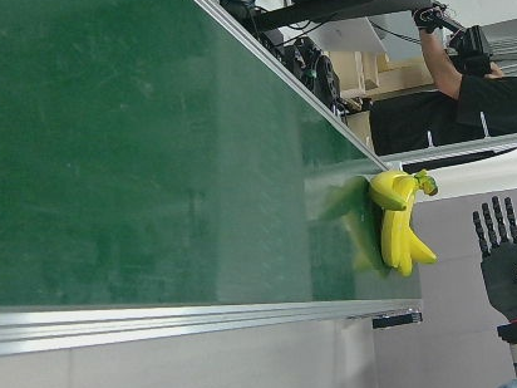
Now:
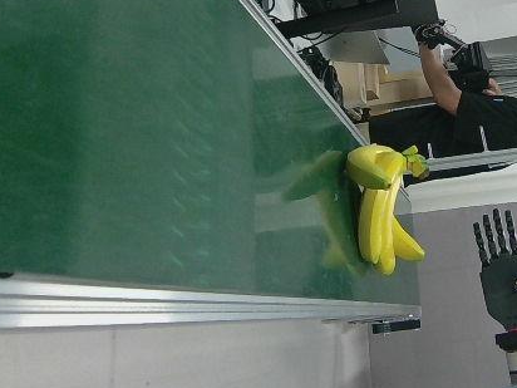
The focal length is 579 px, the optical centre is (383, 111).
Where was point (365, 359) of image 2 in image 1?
[370, 353]
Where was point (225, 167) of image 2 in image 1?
[155, 169]
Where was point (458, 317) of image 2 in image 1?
[463, 307]
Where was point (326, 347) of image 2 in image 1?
[325, 344]
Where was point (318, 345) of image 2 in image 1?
[315, 343]
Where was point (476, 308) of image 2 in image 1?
[480, 298]
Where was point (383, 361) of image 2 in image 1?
[388, 354]
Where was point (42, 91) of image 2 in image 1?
out of view
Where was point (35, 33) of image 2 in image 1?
out of view
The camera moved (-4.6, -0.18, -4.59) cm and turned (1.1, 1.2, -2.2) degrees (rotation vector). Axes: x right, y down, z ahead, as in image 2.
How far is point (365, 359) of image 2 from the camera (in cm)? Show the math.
Same point in image 1: (370, 353)
Lens distortion: small
Without the rotation = (370, 353) rotated by (-1.1, -1.2, 2.2) degrees = (348, 365)
Parallax in x = 348 - 365 = -17 px
Pixels from centre = 348 - 383 = -35 px
Depth = (focal length * move right - pixels from centre * move ahead) / parallax = (579 * (-4.6) - (-35) * (-4.59)) / (-17) = (-2663.4 - 160.65) / (-17) = -2824.05 / (-17) = 166.1 cm
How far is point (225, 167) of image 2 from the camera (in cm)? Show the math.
Same point in image 1: (155, 169)
Lens distortion: small
Without the rotation = (155, 169) rotated by (-1.1, -1.2, 2.2) degrees = (138, 172)
Parallax in x = 138 - 225 = -87 px
Pixels from centre = 138 - 383 = -245 px
Depth = (focal length * move right - pixels from centre * move ahead) / parallax = (579 * (-4.6) - (-245) * (-4.59)) / (-87) = (-2663.4 - 1124.55) / (-87) = -3787.95 / (-87) = 43.5 cm
